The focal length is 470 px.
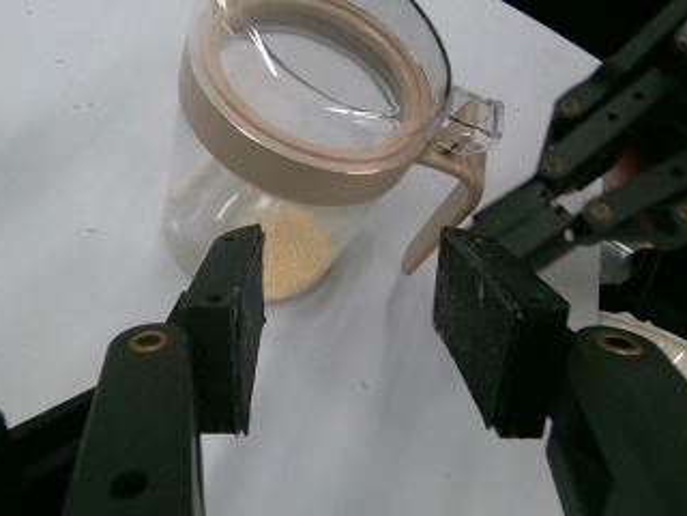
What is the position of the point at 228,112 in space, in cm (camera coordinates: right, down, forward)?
(-3.2, -4.0, 12.6)

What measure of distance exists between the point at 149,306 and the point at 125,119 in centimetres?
9.7

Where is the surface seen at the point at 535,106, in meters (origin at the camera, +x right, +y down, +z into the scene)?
(0.142, -0.113, 0.358)

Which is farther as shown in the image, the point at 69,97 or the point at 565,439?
the point at 69,97

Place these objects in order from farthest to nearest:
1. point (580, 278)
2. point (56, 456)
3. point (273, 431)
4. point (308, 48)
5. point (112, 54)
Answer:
point (580, 278)
point (112, 54)
point (273, 431)
point (308, 48)
point (56, 456)

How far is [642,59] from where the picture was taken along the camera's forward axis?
156 mm

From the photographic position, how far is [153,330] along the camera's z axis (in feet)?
0.238

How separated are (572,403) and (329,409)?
0.130 meters

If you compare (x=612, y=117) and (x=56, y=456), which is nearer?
(x=56, y=456)

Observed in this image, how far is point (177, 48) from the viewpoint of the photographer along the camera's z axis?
24.9 centimetres

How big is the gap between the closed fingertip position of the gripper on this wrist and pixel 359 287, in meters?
0.111

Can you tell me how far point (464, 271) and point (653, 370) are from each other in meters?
0.035

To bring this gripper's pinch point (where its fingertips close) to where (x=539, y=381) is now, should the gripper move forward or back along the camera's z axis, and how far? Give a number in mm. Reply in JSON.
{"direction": "back", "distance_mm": 34}

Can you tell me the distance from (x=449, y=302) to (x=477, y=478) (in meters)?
0.134

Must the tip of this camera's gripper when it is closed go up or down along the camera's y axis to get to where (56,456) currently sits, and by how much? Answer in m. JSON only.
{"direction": "down", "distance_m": 0.021}

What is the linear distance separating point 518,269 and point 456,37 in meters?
0.328

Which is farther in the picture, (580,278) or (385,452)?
(580,278)

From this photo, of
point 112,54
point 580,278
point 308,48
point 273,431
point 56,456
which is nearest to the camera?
point 56,456

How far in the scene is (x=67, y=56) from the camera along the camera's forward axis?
0.716ft

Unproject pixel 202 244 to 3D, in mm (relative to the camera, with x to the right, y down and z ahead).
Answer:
(-55, -5, 178)

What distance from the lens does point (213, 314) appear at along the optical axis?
7.3cm

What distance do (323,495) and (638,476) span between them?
14.2cm

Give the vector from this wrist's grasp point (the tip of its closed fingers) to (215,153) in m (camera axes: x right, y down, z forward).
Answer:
(-0.039, -0.038, 0.023)

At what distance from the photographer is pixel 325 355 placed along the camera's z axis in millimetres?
200

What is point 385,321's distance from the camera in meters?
0.220

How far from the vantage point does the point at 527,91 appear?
363 millimetres

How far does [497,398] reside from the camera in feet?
0.265
